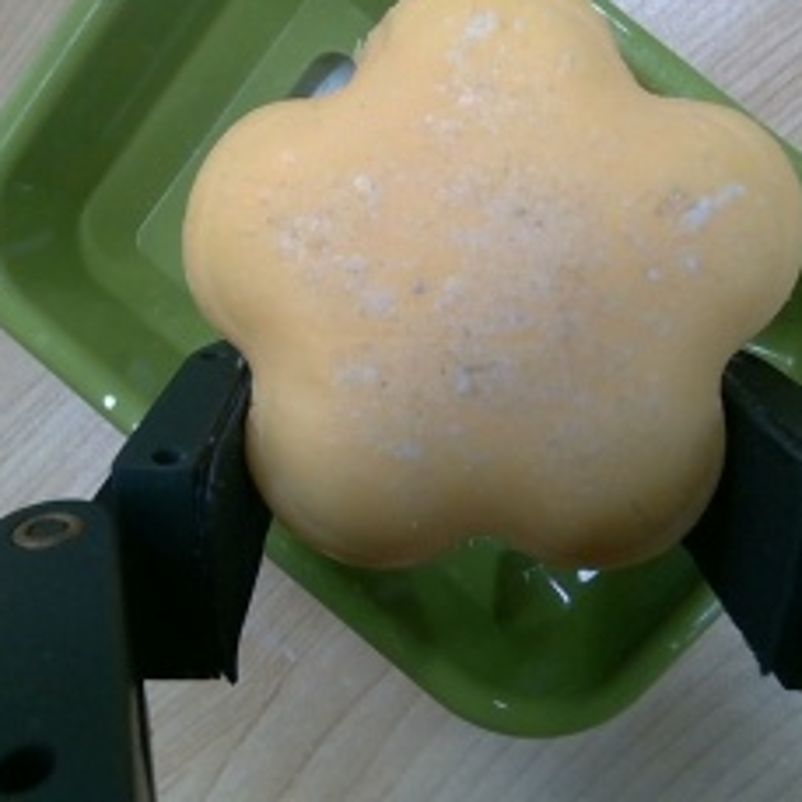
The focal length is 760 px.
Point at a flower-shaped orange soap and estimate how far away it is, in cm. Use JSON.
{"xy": [499, 232], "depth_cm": 7.0}
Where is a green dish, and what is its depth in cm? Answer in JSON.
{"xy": [534, 646], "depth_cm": 12.3}
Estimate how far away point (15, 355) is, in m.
0.158
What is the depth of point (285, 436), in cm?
7.6
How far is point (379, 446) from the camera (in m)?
0.073
